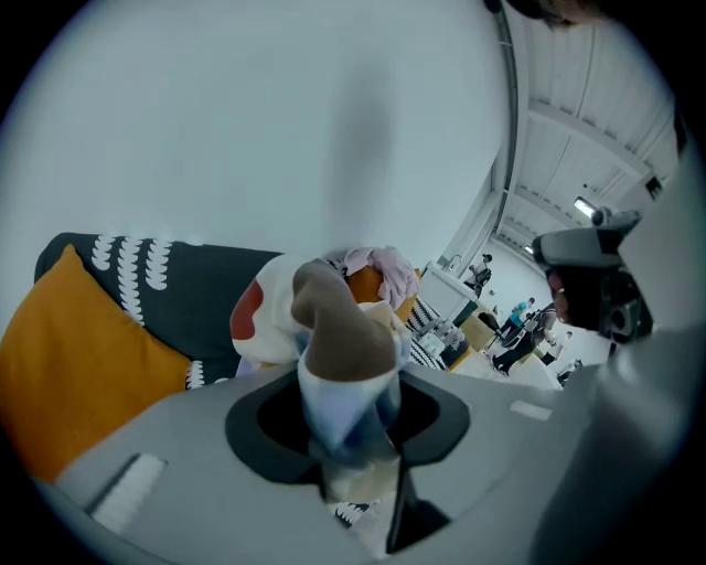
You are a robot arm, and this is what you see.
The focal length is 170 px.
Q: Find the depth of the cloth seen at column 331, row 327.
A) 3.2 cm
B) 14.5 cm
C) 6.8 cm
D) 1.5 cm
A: C)
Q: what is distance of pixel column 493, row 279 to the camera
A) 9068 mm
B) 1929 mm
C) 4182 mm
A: C)
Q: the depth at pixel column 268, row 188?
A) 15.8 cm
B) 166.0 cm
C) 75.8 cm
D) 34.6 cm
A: D)
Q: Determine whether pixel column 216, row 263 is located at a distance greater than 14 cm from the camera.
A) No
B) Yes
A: B)
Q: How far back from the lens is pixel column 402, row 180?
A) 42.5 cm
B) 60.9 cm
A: B)
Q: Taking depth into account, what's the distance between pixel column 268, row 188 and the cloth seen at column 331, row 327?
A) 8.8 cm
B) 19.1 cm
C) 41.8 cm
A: C)
